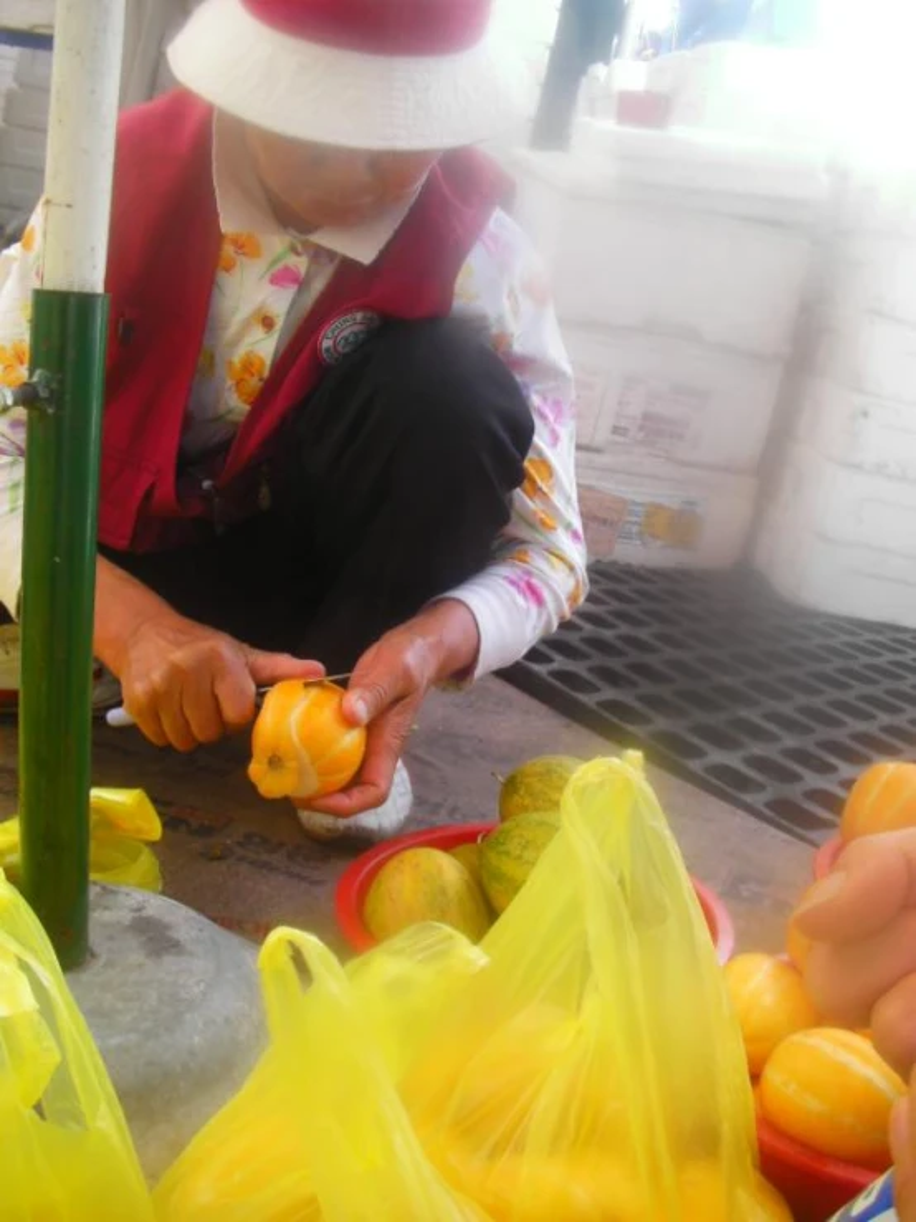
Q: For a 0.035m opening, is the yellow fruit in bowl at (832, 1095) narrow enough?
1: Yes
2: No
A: 2: No
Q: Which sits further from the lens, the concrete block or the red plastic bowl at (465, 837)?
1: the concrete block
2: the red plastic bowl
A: 2: the red plastic bowl
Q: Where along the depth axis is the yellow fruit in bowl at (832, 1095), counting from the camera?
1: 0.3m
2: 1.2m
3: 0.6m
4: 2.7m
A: 2: 1.2m
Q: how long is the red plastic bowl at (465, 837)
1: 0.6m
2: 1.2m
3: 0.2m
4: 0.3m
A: 4: 0.3m
